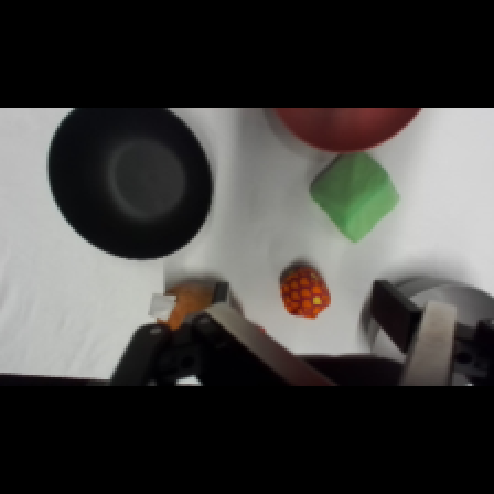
With respect to the picture, does the red ball head down or up to reach the green block @ [353, 195]?
Up.
Determine if the larger red bowl @ [347, 124] sits right or left of the glossy black bowl @ [131, 181] in the picture.
Right.
in the frame, does the red ball sit left or right of the glossy black bowl @ [131, 181]?
Right.
Is the red ball less than 3.1 cm wide? Yes or no?
No.
If the robot picked up the green block @ [353, 195], would it need to carry it left or right to reach the glossy black bowl @ [131, 181]?
Left.
